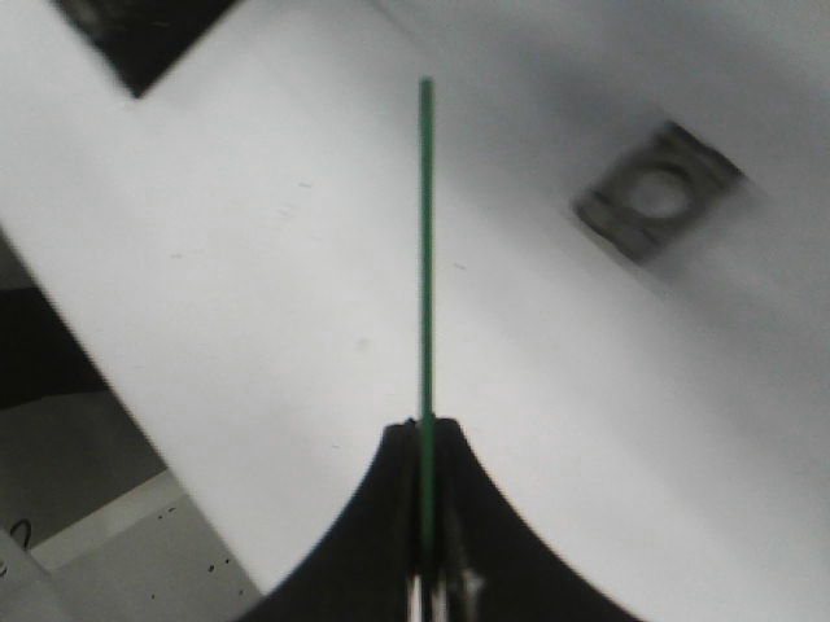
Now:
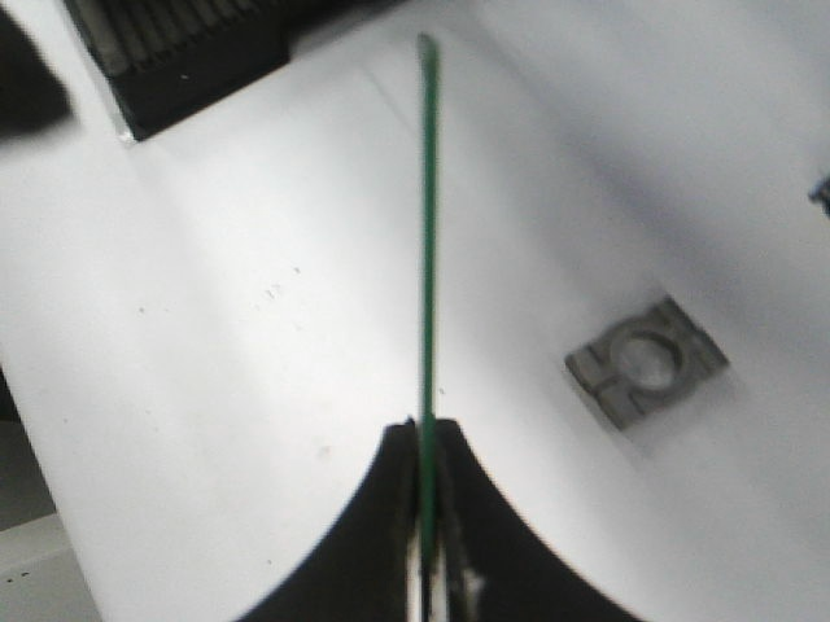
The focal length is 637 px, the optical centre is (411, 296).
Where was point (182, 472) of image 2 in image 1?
[246, 388]
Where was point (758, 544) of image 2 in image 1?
[795, 344]
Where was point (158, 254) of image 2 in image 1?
[180, 201]
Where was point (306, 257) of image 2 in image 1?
[310, 171]
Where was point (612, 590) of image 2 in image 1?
[653, 414]
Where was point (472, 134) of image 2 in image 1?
[444, 4]
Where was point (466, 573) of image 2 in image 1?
on the gripper
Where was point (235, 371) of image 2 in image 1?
[270, 291]
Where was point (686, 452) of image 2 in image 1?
[710, 272]
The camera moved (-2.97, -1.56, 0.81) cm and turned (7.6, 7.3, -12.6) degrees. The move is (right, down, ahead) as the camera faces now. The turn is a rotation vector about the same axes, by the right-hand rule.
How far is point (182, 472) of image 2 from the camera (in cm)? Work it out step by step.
Same point in image 1: (246, 388)
Lens distortion: small
Corrected for the turn = (246, 388) rotated by (-7.6, -7.3, 12.6) degrees = (124, 431)
Disparity in x = 124 - 182 = -58 px
Pixels from centre = 124 - 411 = -287 px
Depth = (focal length * move right - pixels from centre * move ahead) / disparity = (637 * (-2.97) - (-287) * 0.81) / (-58) = (-1891.89 - (-232.47)) / (-58) = -1659.42 / (-58) = 28.6 cm
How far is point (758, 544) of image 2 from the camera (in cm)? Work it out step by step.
Same point in image 1: (795, 344)
Lens distortion: small
Corrected for the turn = (795, 344) rotated by (-7.6, -7.3, 12.6) degrees = (673, 496)
Disparity in x = 673 - 758 = -85 px
Pixels from centre = 673 - 411 = 262 px
Depth = (focal length * move right - pixels from centre * move ahead) / disparity = (637 * (-2.97) - 262 * 0.81) / (-85) = (-1891.89 - 212.22) / (-85) = -2104.11 / (-85) = 24.8 cm
